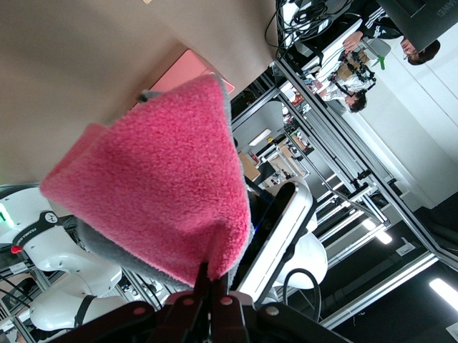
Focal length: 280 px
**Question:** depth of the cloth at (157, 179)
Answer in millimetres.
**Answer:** It's 147 millimetres away.

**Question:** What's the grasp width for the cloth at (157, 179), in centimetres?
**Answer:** About 8.7 centimetres, judging by the image.

